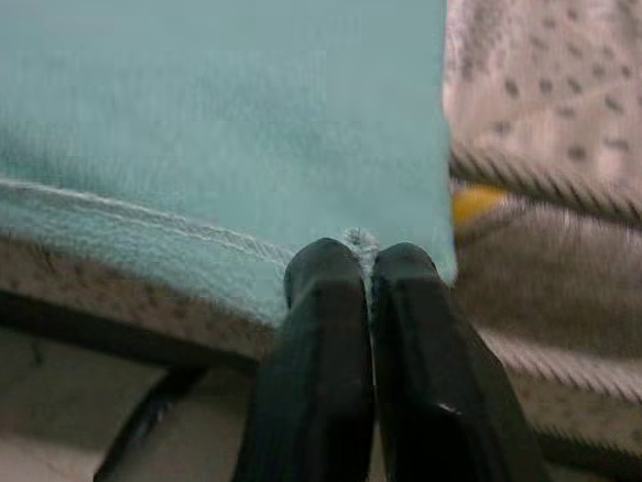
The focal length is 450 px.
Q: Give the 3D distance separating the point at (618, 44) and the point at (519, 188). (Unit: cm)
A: 9.8 cm
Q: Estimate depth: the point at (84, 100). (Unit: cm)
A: 12.0 cm
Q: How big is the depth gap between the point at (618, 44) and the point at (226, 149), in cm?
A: 6.7 cm
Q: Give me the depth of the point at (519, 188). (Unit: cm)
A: 14.2 cm
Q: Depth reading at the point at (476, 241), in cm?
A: 14.5 cm
